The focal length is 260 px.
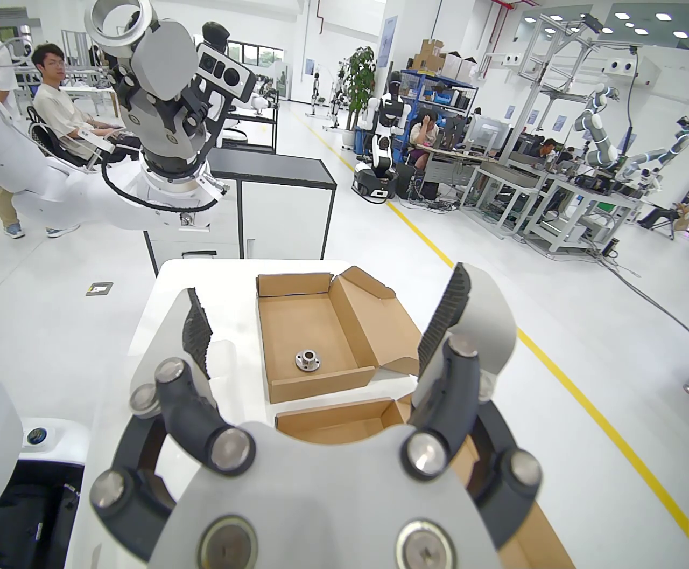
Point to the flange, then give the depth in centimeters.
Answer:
[307, 359], 56.1 centimeters

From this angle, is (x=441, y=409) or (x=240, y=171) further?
(x=240, y=171)

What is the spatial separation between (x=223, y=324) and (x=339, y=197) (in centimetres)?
299.5

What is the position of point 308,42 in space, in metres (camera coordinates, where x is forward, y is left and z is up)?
(5.473, 0.484, 5.111)

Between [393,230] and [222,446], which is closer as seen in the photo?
[222,446]

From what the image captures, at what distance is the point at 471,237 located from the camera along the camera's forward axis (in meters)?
3.179

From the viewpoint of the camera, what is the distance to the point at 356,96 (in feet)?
13.909

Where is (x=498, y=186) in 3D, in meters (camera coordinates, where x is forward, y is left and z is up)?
(3.958, -2.652, 1.403)

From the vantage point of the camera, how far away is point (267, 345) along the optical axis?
1.948 ft

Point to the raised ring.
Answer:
(120, 16)

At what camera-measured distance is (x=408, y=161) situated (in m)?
3.799

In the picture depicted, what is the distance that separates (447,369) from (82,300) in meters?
2.162

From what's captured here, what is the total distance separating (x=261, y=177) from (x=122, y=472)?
1005mm

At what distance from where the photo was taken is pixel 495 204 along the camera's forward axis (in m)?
4.039

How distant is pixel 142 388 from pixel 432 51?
4.666 metres

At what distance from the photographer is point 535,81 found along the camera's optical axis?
3091mm

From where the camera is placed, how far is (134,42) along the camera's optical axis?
174 mm

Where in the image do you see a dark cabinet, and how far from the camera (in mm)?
(269, 171), 1016 mm

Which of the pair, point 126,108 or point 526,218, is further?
point 526,218

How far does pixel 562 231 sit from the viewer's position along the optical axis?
3084mm
